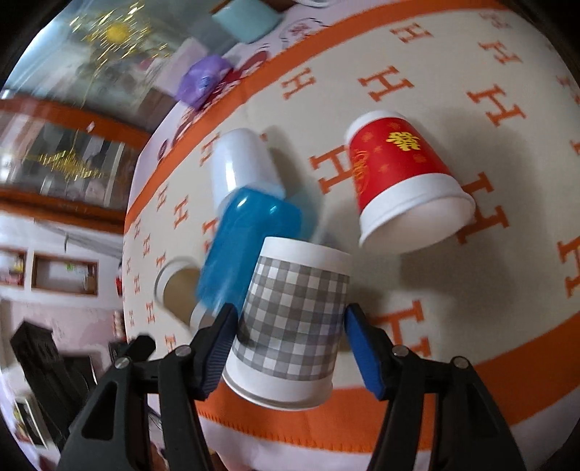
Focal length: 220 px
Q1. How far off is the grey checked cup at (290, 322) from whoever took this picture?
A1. Approximately 103 mm.

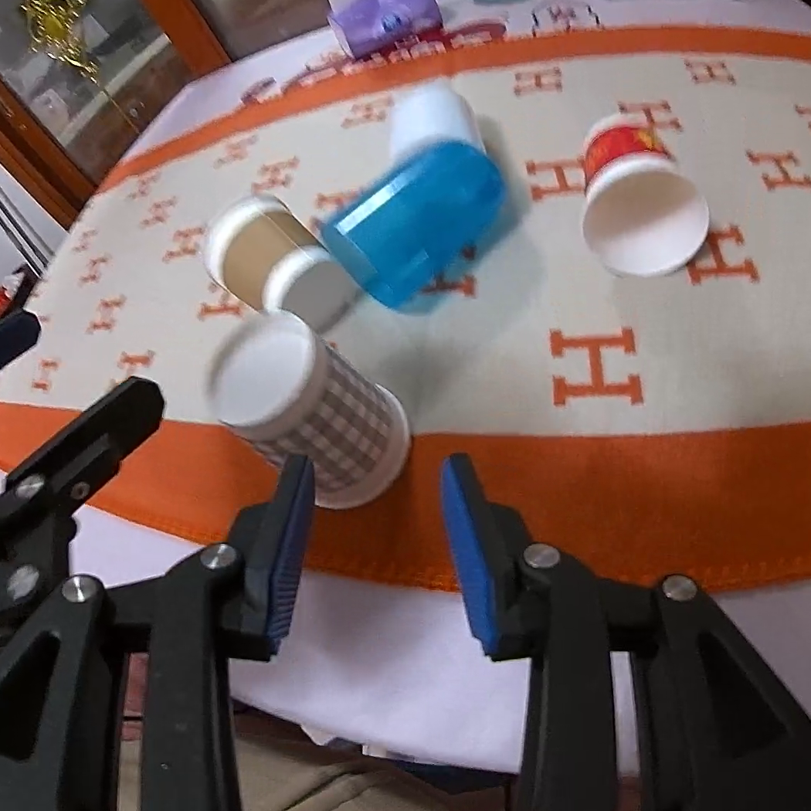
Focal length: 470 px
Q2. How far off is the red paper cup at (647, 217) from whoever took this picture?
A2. Approximately 225 mm.

